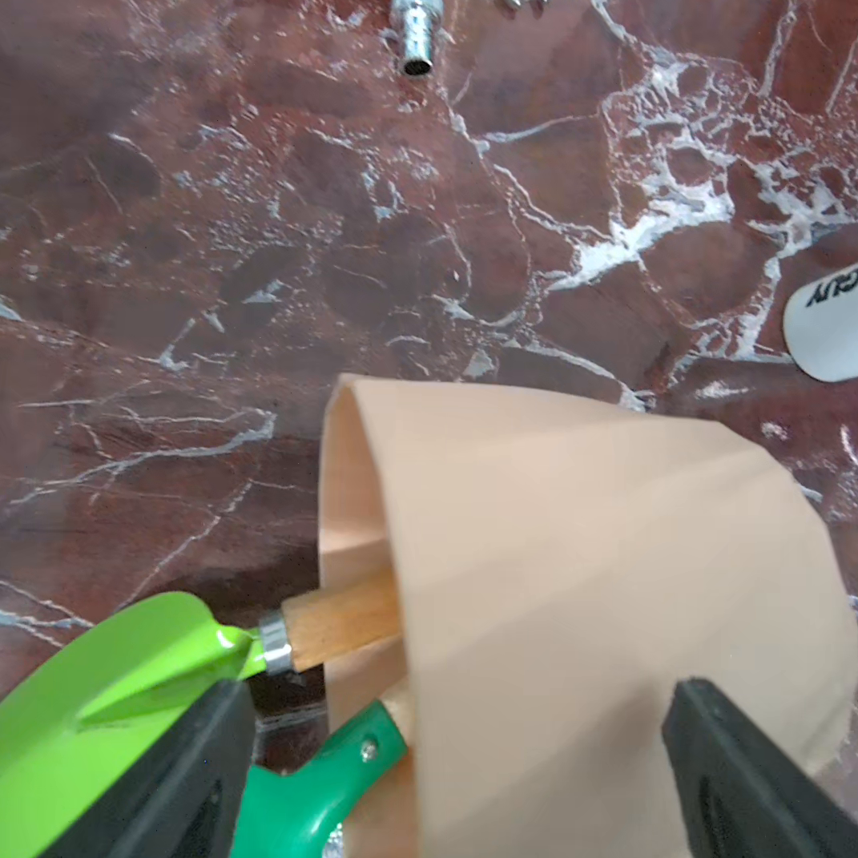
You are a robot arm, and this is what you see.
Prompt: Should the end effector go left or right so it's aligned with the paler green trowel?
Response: Left

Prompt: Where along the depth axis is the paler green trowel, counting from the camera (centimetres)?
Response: 16.5 cm

